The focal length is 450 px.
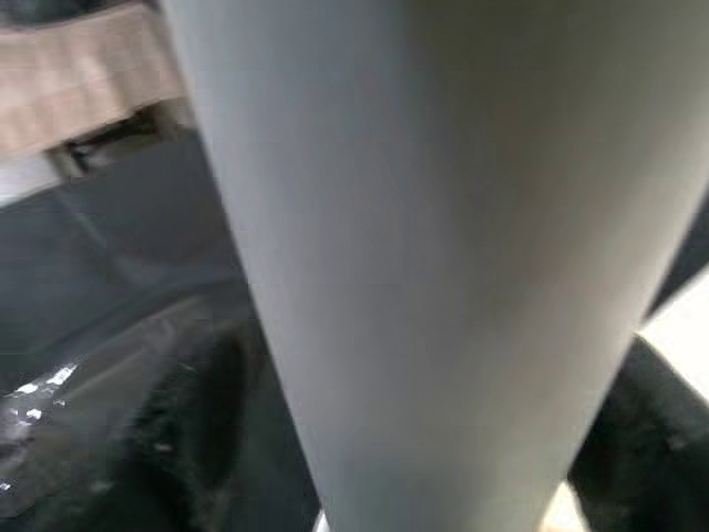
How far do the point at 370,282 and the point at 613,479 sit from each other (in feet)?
0.16

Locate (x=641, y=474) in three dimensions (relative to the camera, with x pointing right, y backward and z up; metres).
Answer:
(0.039, -0.061, -0.029)

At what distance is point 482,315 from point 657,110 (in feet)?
0.08

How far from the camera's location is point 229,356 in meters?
0.08

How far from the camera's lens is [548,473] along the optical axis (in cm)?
6.8

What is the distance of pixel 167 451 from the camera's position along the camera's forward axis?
2.42 inches

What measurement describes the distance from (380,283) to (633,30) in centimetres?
3.0

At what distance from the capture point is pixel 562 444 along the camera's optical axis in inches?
2.53

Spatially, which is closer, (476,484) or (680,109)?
(680,109)

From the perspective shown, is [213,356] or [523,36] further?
[213,356]

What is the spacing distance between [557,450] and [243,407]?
50mm

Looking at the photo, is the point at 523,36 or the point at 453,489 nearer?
the point at 523,36

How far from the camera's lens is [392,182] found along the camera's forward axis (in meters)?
0.04

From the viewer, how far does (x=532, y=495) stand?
0.224 feet

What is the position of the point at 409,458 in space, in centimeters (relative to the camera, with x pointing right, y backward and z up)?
(0.7, -6.0, -2.6)

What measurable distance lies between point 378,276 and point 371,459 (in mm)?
29

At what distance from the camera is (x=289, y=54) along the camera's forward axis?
1.46 inches

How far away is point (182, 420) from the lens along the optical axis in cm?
6.4

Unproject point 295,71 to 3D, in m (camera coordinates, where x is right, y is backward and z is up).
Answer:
(-0.005, -0.038, 0.016)

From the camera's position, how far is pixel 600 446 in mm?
68
